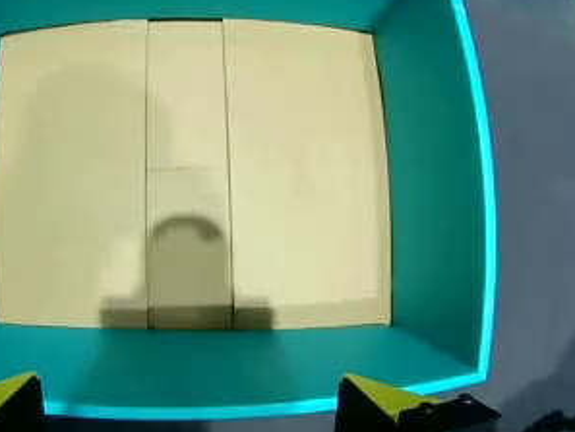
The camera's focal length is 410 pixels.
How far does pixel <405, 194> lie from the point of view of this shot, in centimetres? It's roughly 33.9 centimetres from the lens.
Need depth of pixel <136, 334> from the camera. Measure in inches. Its depth is about 11.8 inches.
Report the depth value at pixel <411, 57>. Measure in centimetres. That's 30.8 centimetres.
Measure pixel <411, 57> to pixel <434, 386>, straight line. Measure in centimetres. Around 24.4 centimetres.
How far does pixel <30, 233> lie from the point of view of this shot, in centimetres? Roughly 29.4 centimetres from the viewpoint.
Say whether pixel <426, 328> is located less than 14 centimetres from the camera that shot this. no
